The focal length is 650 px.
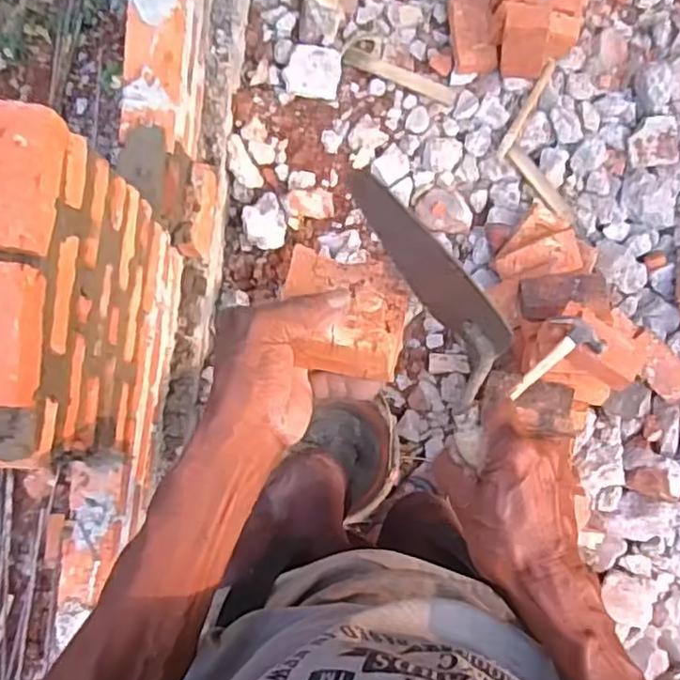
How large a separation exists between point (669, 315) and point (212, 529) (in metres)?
1.160

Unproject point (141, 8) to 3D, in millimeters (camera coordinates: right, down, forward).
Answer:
(-314, -530, 1167)

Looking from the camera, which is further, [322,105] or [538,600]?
[322,105]

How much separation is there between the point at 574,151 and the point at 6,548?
5.451 ft

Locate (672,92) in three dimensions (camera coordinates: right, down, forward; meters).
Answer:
(0.667, -0.485, 1.289)

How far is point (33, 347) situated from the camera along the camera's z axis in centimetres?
76.3

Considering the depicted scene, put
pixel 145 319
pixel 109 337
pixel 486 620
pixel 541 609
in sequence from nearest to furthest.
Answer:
pixel 541 609 < pixel 486 620 < pixel 109 337 < pixel 145 319

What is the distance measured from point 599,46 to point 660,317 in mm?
570

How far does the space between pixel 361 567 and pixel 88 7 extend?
2.042 meters

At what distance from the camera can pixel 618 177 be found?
1307mm

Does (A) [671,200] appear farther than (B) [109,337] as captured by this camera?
Yes

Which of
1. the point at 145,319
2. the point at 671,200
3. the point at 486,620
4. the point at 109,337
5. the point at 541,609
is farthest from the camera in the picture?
the point at 671,200

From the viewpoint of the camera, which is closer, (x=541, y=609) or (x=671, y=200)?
(x=541, y=609)

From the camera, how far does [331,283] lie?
0.439m

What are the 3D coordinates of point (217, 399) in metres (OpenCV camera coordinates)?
(-0.069, 0.038, 0.389)

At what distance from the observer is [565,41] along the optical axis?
126.7 centimetres

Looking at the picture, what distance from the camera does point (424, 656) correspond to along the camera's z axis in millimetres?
318

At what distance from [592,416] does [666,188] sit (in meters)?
0.487

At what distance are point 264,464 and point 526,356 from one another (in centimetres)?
84.6

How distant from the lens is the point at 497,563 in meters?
0.372

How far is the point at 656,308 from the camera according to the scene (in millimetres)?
1276

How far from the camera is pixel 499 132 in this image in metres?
1.338

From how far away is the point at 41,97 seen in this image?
81.60 inches
